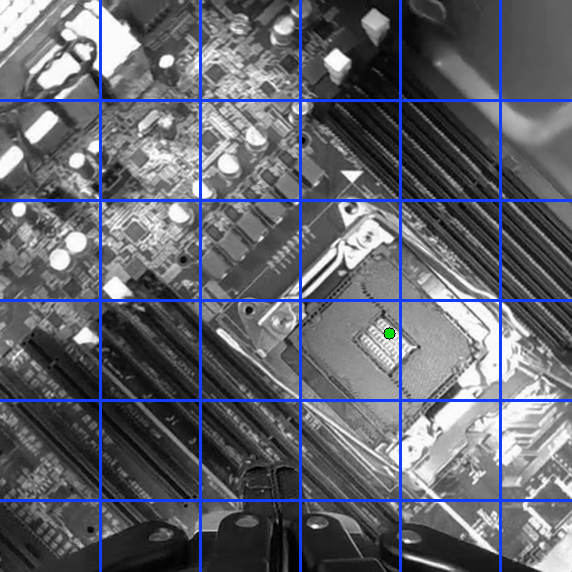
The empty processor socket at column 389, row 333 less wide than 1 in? no
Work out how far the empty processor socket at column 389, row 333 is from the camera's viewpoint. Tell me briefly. 8.1 in from the camera.
